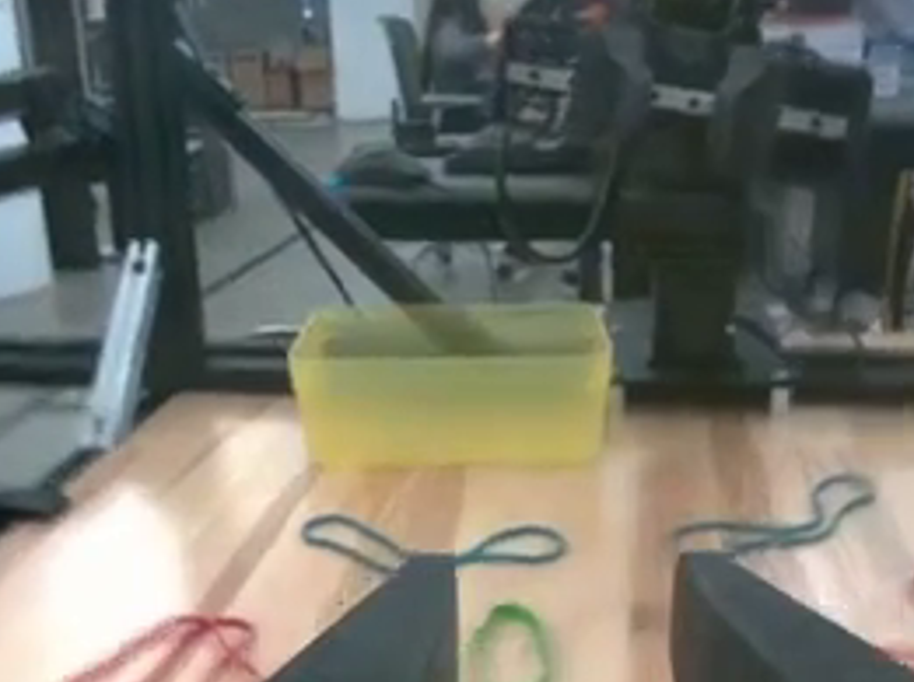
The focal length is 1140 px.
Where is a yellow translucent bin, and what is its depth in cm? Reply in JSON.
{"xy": [411, 400], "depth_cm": 65.0}
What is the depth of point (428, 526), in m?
0.58
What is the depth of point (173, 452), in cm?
69.0
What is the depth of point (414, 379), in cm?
64.5
